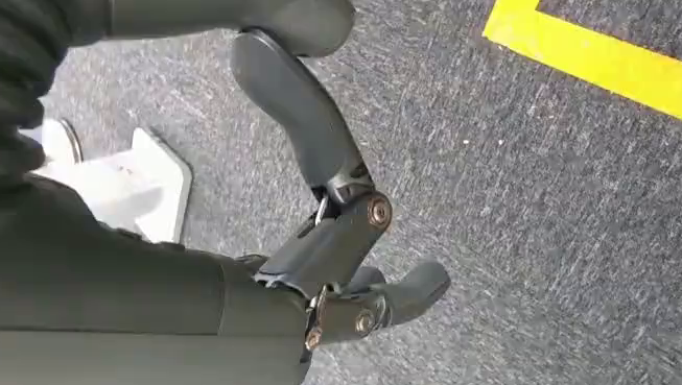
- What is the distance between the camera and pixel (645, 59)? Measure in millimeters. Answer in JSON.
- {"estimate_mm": 490}
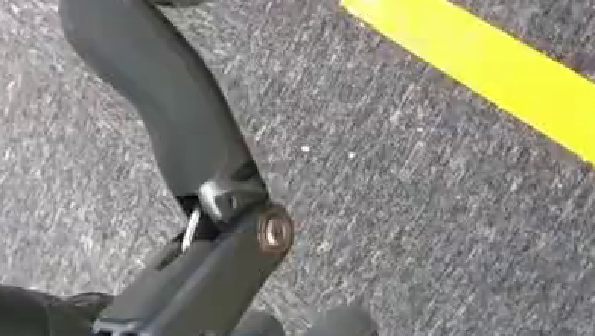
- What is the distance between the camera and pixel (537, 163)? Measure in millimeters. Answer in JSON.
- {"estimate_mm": 582}
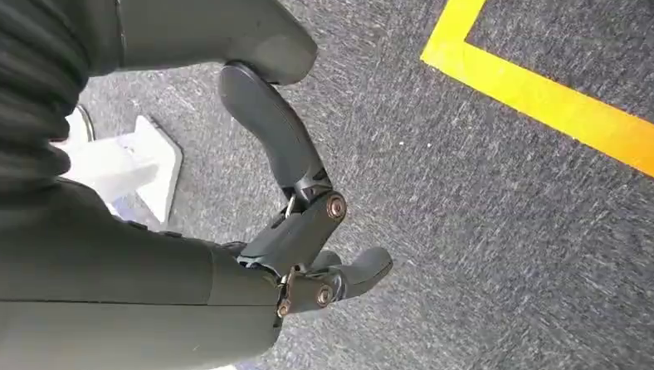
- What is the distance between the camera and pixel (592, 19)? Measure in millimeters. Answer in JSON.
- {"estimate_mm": 472}
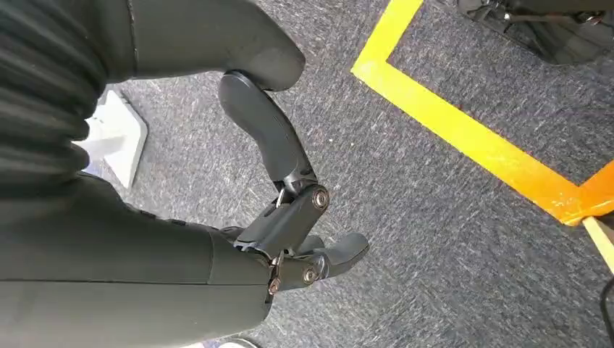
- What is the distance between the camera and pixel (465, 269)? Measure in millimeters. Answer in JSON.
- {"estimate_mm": 580}
